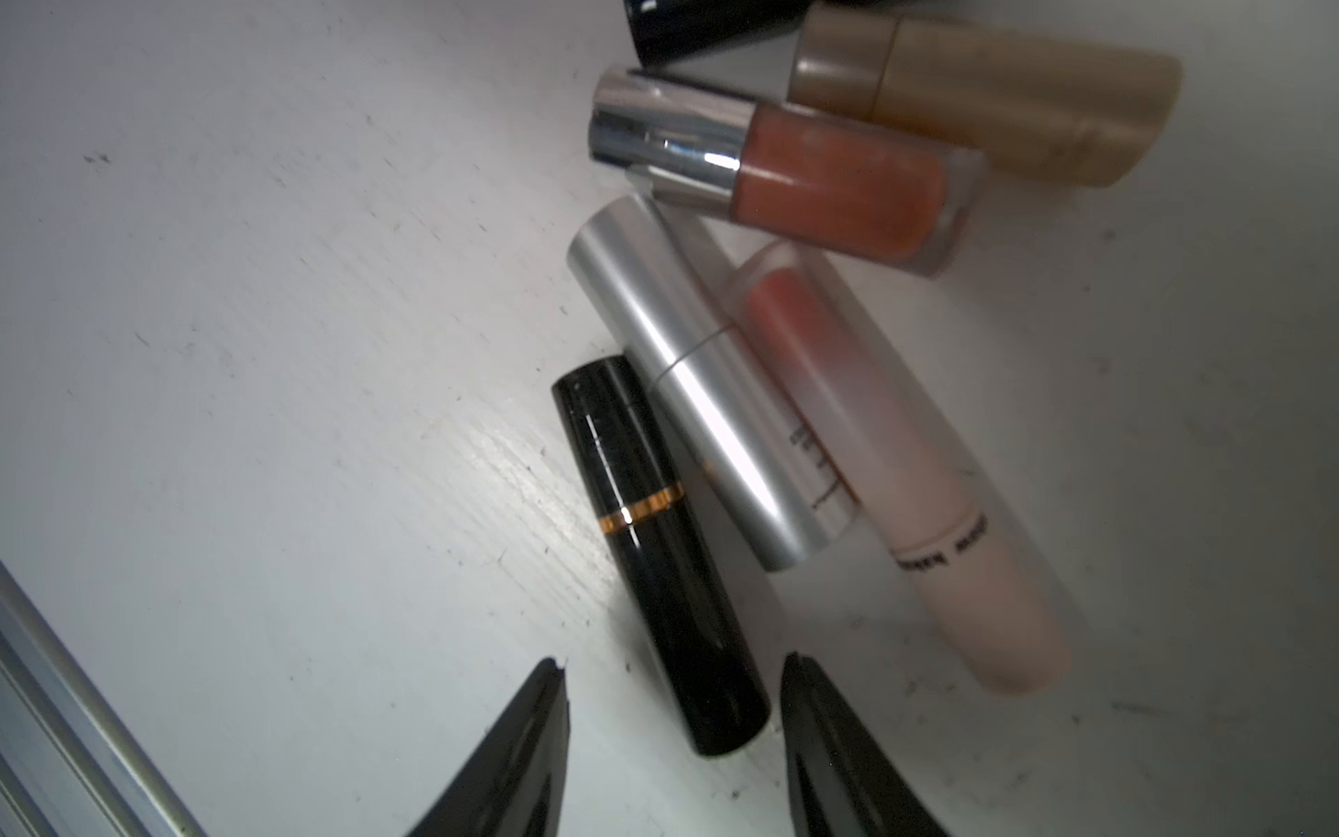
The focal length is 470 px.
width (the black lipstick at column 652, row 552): 1.9 cm
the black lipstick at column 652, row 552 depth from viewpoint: 9.8 cm
